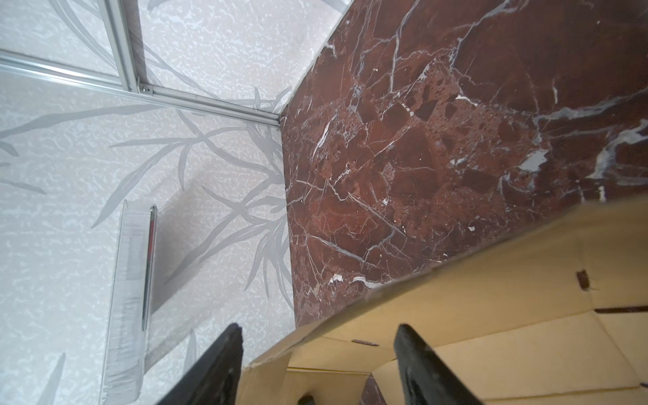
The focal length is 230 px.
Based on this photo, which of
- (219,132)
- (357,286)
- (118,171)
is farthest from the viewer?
(219,132)

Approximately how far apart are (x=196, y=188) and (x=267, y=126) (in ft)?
1.02

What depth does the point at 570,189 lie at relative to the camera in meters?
0.18

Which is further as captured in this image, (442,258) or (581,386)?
(442,258)

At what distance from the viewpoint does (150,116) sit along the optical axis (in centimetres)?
62.1

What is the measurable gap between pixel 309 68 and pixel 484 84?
0.44 m

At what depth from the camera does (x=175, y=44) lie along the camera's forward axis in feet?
1.69

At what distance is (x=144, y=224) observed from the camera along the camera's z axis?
471mm

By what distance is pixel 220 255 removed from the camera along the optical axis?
638 millimetres

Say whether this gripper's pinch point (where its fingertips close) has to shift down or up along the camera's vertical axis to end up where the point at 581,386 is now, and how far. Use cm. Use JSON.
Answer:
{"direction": "down", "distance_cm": 7.8}

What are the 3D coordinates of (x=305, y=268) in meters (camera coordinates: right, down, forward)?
(-0.026, 0.150, 0.568)

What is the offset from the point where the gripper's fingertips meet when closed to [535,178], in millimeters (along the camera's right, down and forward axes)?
(196, -72, 107)

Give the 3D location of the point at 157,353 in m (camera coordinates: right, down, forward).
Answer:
(-0.368, 0.324, 0.530)

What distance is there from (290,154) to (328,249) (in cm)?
30.6

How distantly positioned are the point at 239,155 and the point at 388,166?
1.716ft

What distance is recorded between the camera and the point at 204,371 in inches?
2.71

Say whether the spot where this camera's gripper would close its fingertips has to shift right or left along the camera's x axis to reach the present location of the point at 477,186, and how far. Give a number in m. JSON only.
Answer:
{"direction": "right", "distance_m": 0.172}

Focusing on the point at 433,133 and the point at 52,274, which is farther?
the point at 52,274

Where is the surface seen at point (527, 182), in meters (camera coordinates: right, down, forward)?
(0.192, -0.018, 0.206)

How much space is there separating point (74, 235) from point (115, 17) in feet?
1.40

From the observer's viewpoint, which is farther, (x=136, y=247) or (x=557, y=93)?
(x=136, y=247)

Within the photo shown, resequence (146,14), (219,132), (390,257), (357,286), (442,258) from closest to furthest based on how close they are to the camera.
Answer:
(442,258)
(390,257)
(357,286)
(146,14)
(219,132)

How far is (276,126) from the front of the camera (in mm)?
804

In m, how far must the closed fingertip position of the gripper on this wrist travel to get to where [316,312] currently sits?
0.46

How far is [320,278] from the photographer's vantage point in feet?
1.66

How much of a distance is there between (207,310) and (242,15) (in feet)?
2.13

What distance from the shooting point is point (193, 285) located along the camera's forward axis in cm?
59.3
